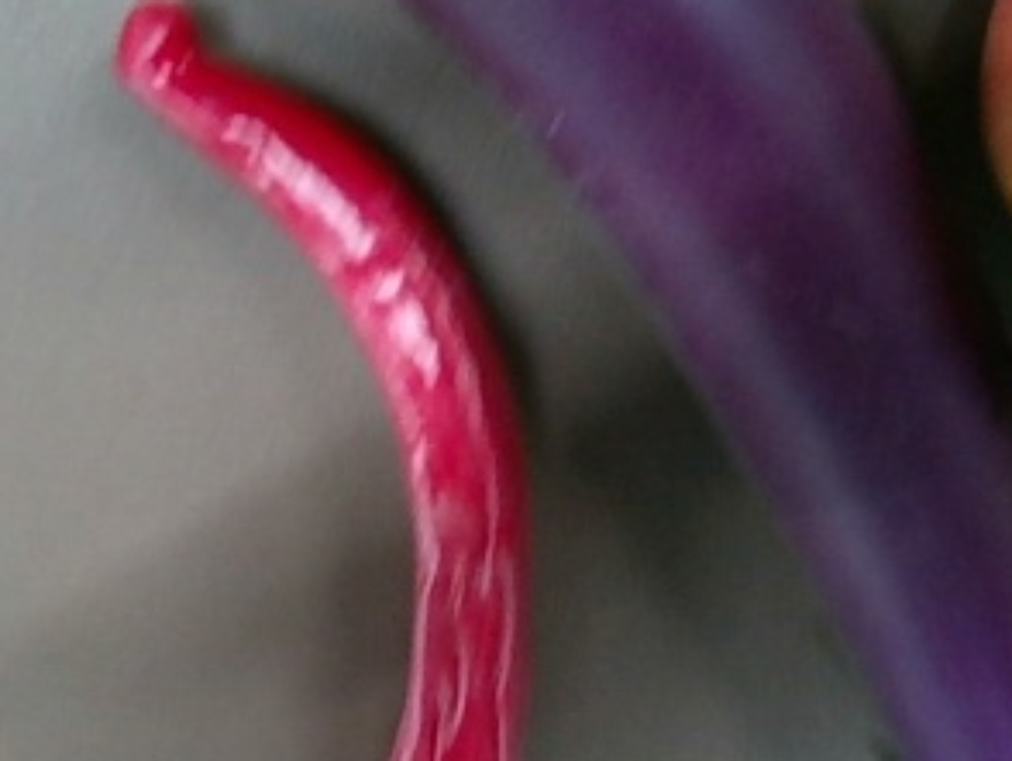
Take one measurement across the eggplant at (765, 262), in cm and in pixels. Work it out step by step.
Actual span: about 3.7 cm
Edge pixels: (661, 332), (919, 161)
Span in pixels = sqrt((919 - 661)^2 + (332 - 161)^2) = 310 px
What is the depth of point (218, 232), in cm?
19.2
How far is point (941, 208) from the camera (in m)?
0.168
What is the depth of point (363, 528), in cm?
21.0
